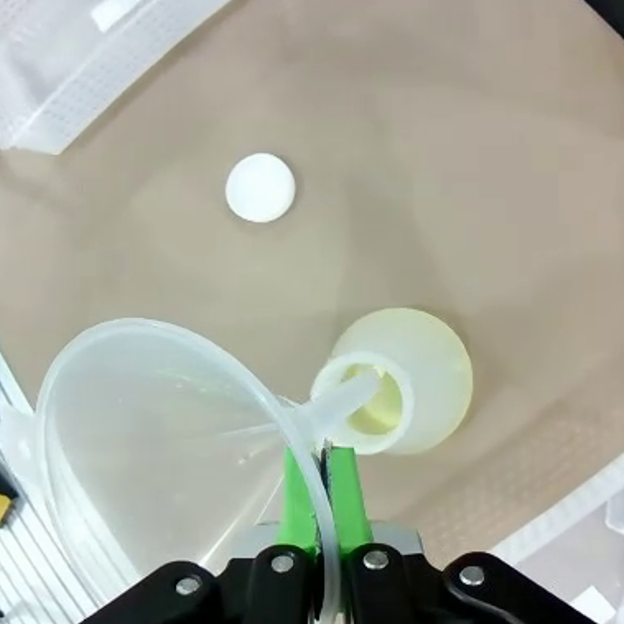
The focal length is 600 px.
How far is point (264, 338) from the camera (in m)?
0.460
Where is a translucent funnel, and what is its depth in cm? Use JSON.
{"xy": [155, 427], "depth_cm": 17.6}
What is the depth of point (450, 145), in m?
0.420
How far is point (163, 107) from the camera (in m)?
0.486
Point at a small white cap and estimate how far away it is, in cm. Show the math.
Pixel: (260, 190)
Endpoints: (260, 153), (260, 223)
Apparent span = 223 - 153 = 70 px
Actual span ~ 5.6 cm
Depth = focal length * actual span / apparent span = 600 * 5.6 / 70 = 48.0 cm
